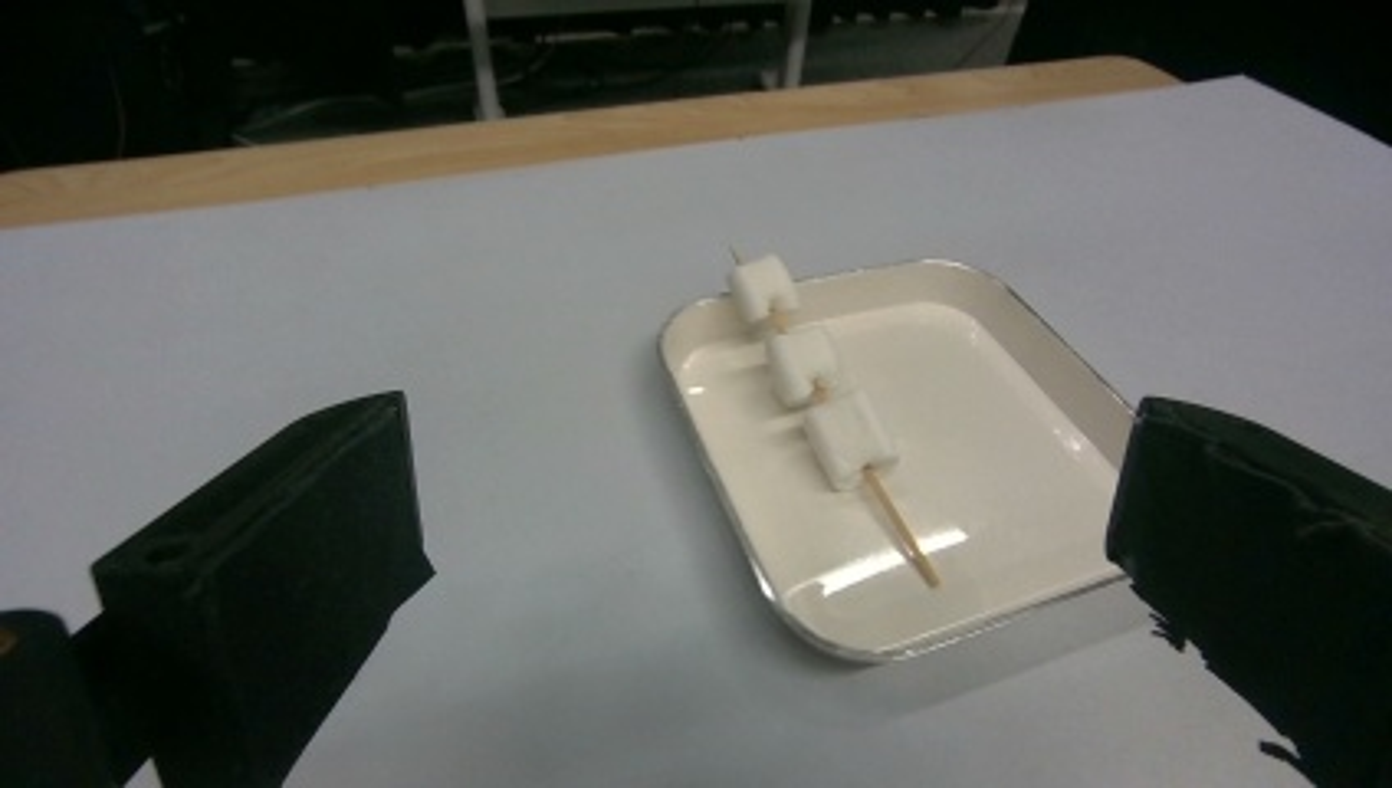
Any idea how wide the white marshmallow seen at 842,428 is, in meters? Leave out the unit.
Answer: 0.025
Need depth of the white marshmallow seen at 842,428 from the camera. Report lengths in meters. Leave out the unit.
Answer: 0.242
